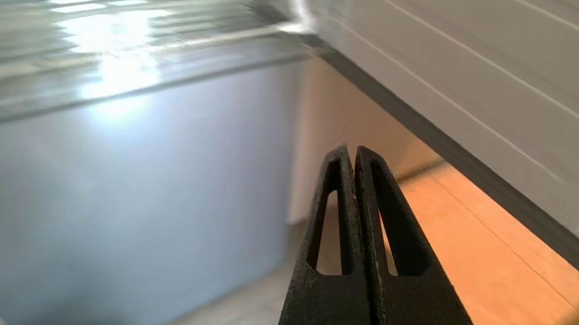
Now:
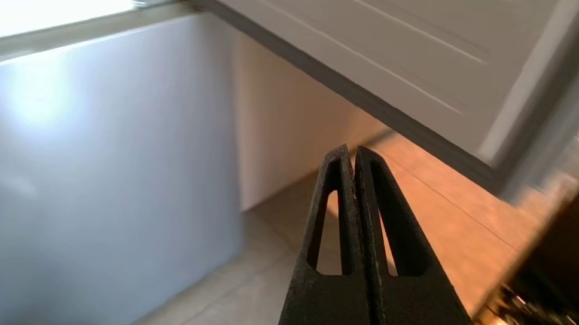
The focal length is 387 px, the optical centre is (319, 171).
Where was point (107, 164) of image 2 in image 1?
[166, 170]
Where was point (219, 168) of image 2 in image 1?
[271, 183]
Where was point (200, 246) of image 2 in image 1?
[242, 257]
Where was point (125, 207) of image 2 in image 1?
[176, 212]
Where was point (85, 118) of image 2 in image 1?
[152, 124]
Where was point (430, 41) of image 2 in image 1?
[539, 98]
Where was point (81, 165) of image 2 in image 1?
[142, 168]
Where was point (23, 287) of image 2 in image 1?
[73, 277]
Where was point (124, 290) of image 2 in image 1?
[163, 291]
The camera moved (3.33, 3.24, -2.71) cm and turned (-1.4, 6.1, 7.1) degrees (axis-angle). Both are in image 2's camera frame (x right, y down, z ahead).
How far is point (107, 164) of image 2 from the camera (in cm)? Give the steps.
Same point in image 1: (166, 170)
Lens distortion: small
With the camera's turn undone = (166, 170) rotated by (1.4, -6.1, -7.1) degrees = (117, 183)
Disparity in y = 183 − 164 = 19 px
Pixels from centre = 183 − 171 = 12 px
Depth = (focal length × move down − pixels from centre × move ahead) ÷ disparity = (387 × 3.24 − 12 × (-2.71)) ÷ 19 = (1253.88 − (-32.52)) ÷ 19 = 1286.4 ÷ 19 = 67.7 cm
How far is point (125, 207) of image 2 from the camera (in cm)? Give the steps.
Same point in image 1: (176, 212)
Lens distortion: small
With the camera's turn undone = (176, 212) rotated by (1.4, -6.1, -7.1) degrees = (134, 225)
Disparity in y = 225 − 207 = 18 px
Pixels from centre = 225 − 171 = 54 px
Depth = (focal length × move down − pixels from centre × move ahead) ÷ disparity = (387 × 3.24 − 54 × (-2.71)) ÷ 18 = (1253.88 − (-146.34)) ÷ 18 = 1400.22 ÷ 18 = 77.8 cm
